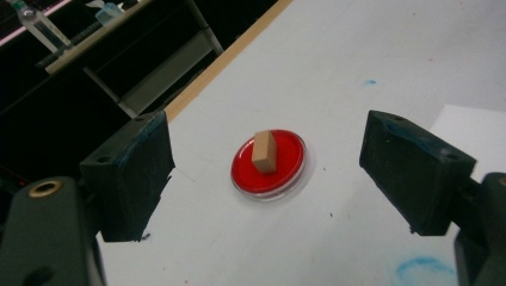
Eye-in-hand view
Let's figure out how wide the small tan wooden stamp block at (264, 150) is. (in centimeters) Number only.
2.3
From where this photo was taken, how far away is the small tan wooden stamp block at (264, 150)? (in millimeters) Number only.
231
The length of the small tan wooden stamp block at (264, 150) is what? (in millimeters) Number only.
39
